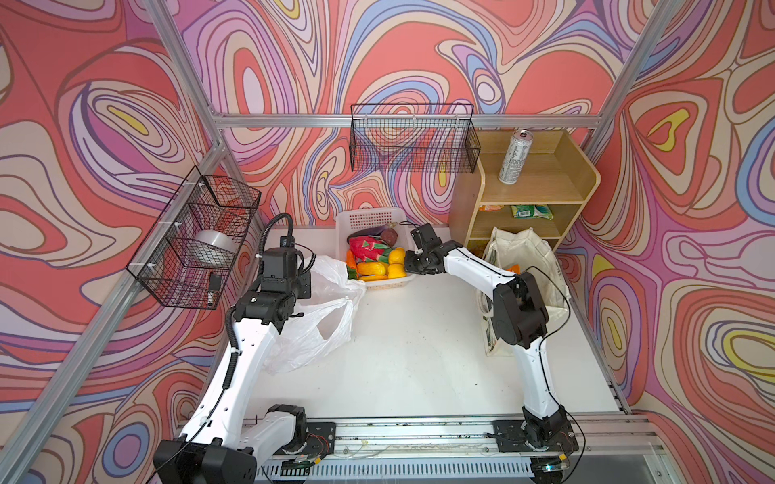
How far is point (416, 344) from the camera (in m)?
0.914
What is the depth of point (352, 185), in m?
1.131
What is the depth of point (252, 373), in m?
0.452
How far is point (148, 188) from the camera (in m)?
0.686
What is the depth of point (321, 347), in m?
0.720
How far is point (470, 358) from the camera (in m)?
0.889
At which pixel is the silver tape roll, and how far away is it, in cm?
(218, 238), 74.9 cm
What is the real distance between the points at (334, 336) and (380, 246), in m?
0.402
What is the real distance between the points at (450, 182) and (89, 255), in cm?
102.6
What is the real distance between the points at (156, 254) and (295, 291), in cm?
33.3
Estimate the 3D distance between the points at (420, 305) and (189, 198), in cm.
73.6
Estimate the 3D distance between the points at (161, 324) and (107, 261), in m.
0.208
